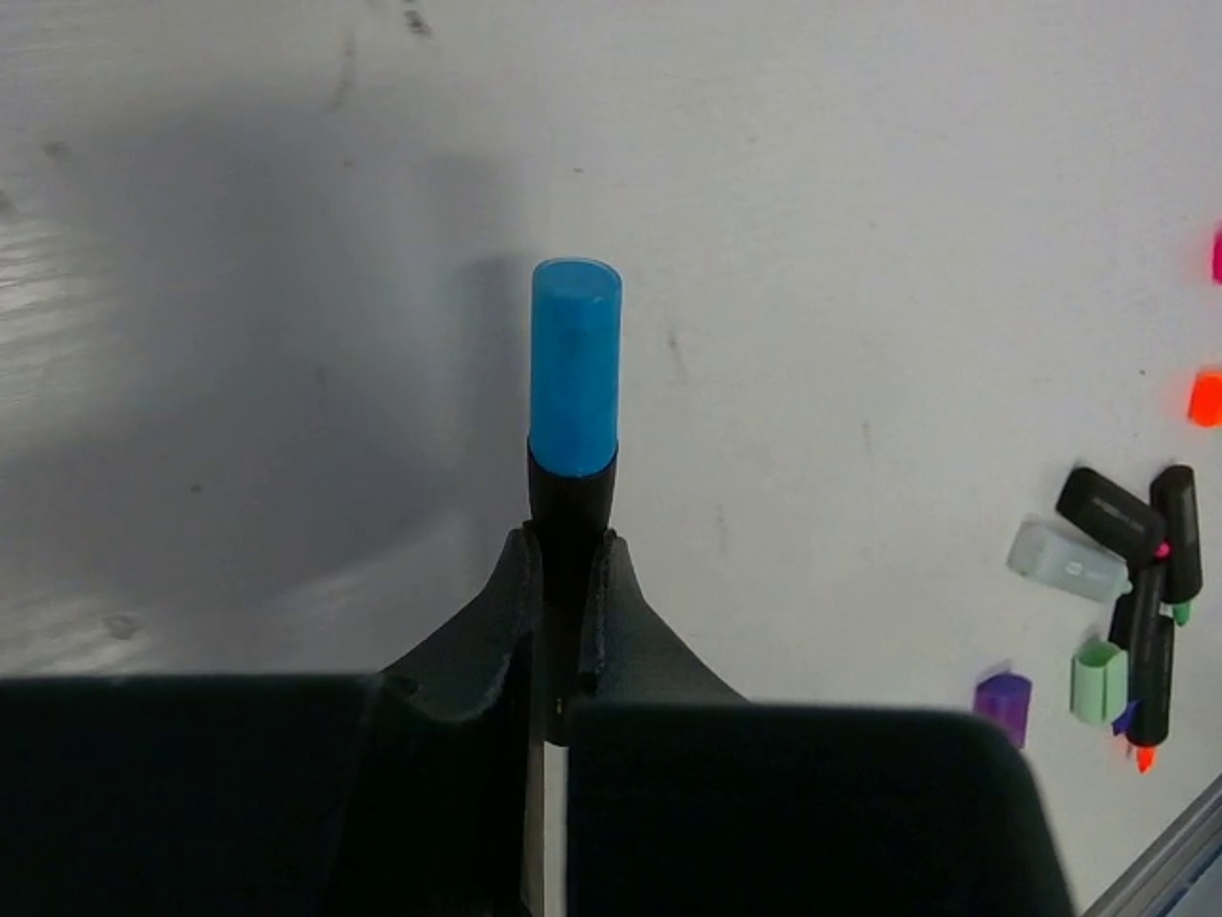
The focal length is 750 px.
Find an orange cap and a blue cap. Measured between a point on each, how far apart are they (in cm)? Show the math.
Orange cap: pixel (1207, 390), depth ≈ 36.8 cm
Blue cap: pixel (575, 295), depth ≈ 11.8 cm
Difference across the image ≈ 30.4 cm
Depth difference = 36.8 - 11.8 = 25.0 cm
Distance = √(difference across the image² + depth difference²) = √(30.4² + 25.0²) = 39.4 cm
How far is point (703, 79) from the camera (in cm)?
18.9
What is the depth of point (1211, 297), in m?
0.357
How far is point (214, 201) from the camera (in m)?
0.141
